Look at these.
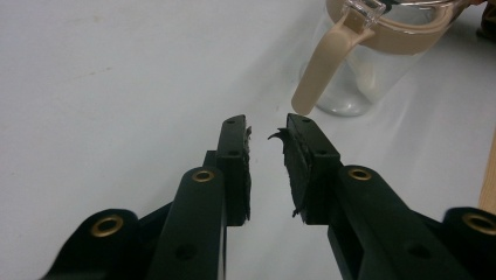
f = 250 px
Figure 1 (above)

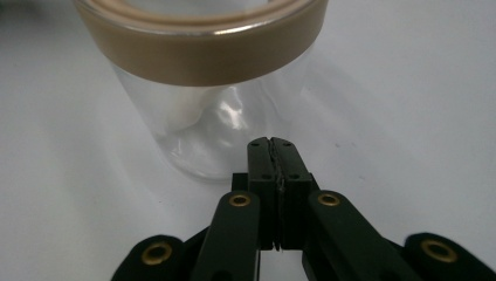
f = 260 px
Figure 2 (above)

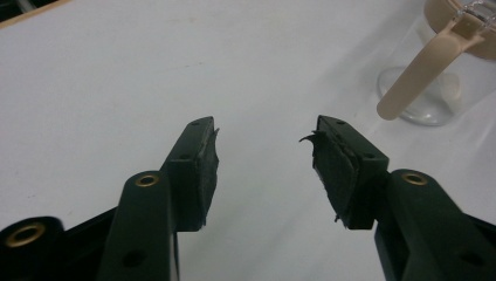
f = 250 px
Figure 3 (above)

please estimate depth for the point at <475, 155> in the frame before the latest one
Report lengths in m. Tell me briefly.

It's about 0.150 m away.

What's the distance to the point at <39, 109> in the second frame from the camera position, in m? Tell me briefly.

Looks like 0.159 m.

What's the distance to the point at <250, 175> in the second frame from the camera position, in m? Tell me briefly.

I'd say 0.079 m.

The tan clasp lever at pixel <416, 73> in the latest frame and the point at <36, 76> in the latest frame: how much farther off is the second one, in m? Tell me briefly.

I'd say 0.075 m.

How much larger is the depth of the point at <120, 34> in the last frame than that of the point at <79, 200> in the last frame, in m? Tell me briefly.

It's 0.092 m farther away.

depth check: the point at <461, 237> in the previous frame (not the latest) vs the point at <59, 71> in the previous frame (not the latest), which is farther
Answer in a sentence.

I'd go with the point at <59, 71> in the previous frame (not the latest).

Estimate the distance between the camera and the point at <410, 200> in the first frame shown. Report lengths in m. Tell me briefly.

Roughly 0.199 m.

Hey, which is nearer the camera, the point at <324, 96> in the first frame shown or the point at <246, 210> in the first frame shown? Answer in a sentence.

The nearer one is the point at <246, 210> in the first frame shown.

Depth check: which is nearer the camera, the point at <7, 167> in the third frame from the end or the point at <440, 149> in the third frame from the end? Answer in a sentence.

Pretty sure it's the point at <7, 167> in the third frame from the end.

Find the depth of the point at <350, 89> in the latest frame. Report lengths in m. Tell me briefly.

0.246 m, roughly.

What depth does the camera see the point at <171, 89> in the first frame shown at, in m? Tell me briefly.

That's 0.224 m.

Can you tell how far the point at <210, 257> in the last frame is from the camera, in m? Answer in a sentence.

The camera is 0.165 m from the point at <210, 257> in the last frame.

